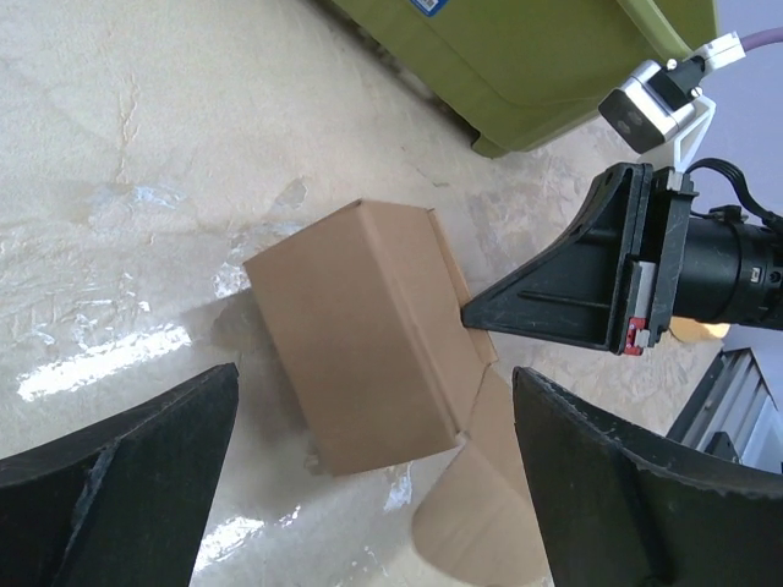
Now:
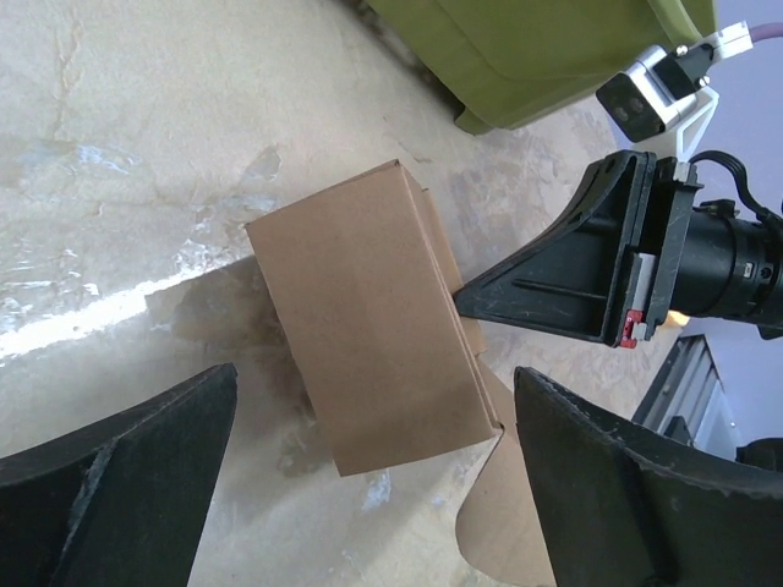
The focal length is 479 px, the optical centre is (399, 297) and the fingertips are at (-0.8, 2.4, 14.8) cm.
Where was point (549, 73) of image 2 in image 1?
[556, 98]
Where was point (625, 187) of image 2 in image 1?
[624, 198]
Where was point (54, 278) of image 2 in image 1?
[114, 297]
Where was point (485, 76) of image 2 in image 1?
[494, 104]
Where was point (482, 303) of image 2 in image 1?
[490, 315]
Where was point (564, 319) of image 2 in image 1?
[571, 328]
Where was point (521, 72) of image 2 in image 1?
[529, 98]
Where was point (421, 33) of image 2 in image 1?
[433, 70]
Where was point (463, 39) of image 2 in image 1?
[471, 72]
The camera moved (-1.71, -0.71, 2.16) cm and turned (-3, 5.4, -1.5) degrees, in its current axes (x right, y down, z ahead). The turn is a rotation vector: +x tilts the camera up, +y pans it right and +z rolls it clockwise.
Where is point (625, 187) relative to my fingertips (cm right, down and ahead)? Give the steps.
Same point in image 1: (624, 198)
Lens distortion: small
Corrected for the turn = (624, 198) rotated by (3, -5.4, 1.5) degrees = (576, 181)
Parallax in x = 576 - 625 = -49 px
Pixels from centre = 576 - 399 = 177 px
Depth = (focal length * move right - pixels from centre * move ahead) / parallax = (479 * (-1.71) - 177 * 2.16) / (-49) = (-819.09 - 382.32) / (-49) = -1201.41 / (-49) = 24.5 cm
Right of the camera ~ 11.7 cm
Down from the camera ~ -5.7 cm
Offset = (right, down, depth) - fingertips = (11.7, -5.7, 24.5) - (-0.8, 2.4, 14.8) = (12.5, -8.1, 9.7) cm
Would the fingertips close on that exact spot? no
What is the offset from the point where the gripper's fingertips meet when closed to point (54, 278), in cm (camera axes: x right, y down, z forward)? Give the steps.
Same point in image 1: (114, 297)
Lens distortion: small, but the point shifts too little to triangulate reliably
Estimated depth ~ 18.1 cm
Right of the camera ~ -13.2 cm
Down from the camera ~ -0.7 cm
Offset = (right, down, depth) - fingertips = (-13.2, -0.7, 18.1) - (-0.8, 2.4, 14.8) = (-12.4, -3.1, 3.3) cm
Would the fingertips close on that exact spot? no
